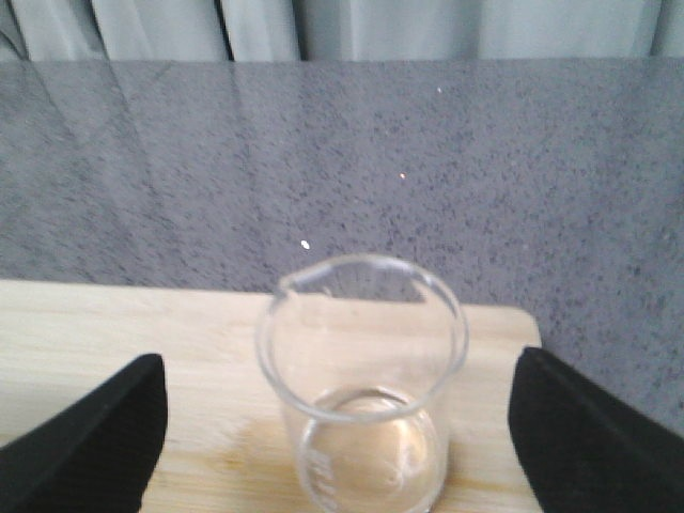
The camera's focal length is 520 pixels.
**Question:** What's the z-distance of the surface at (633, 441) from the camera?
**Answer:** Its depth is about 7.7 cm.

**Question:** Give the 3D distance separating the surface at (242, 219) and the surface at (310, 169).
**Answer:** Straight line: 6.2 cm.

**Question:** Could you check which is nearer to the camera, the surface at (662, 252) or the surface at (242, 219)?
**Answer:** That would be the surface at (662, 252).

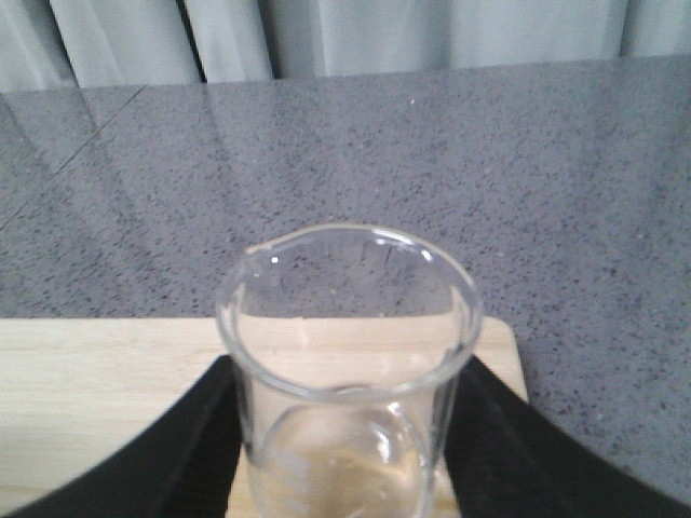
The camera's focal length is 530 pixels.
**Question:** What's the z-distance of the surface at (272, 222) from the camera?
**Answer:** Its depth is about 29.6 cm.

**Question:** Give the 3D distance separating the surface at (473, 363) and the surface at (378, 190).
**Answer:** Straight line: 21.5 cm.

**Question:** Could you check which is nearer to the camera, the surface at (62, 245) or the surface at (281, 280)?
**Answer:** That would be the surface at (281, 280).

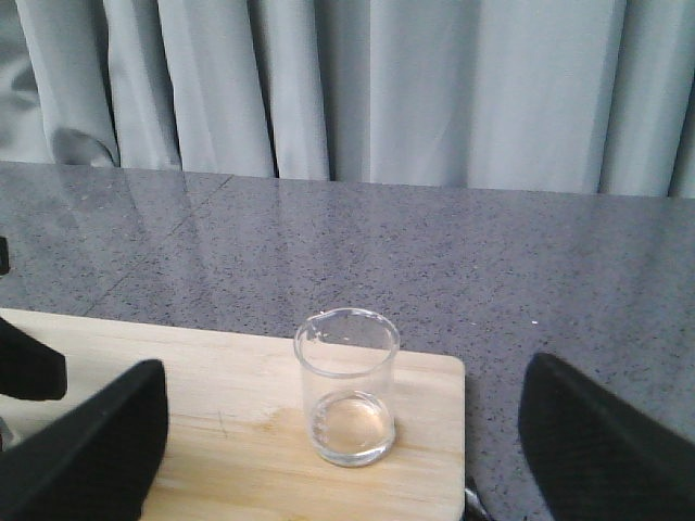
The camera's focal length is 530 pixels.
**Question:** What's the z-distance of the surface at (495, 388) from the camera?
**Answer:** Its depth is about 32.1 cm.

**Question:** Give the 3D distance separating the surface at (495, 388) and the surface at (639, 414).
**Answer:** Straight line: 24.3 cm.

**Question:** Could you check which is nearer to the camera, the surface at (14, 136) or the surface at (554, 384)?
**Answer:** That would be the surface at (554, 384).

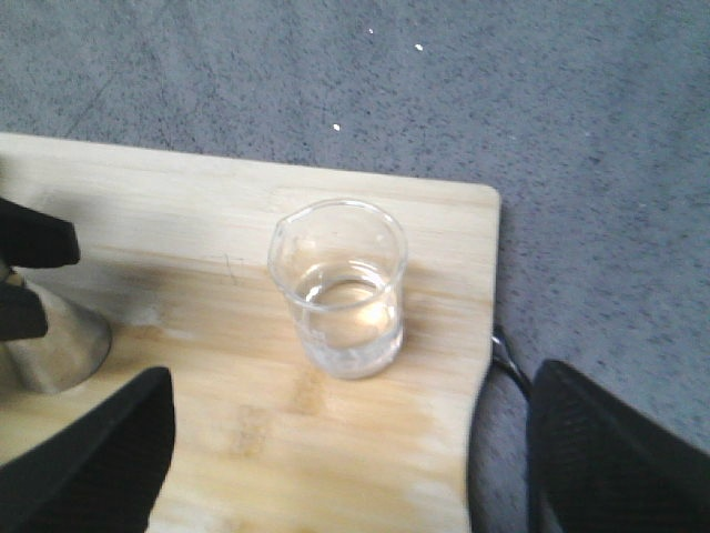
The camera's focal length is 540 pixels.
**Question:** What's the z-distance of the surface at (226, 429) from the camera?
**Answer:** Its depth is about 21.1 cm.

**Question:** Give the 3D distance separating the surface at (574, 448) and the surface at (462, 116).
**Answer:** Straight line: 27.8 cm.

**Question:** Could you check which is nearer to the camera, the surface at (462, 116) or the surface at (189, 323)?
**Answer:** That would be the surface at (189, 323).

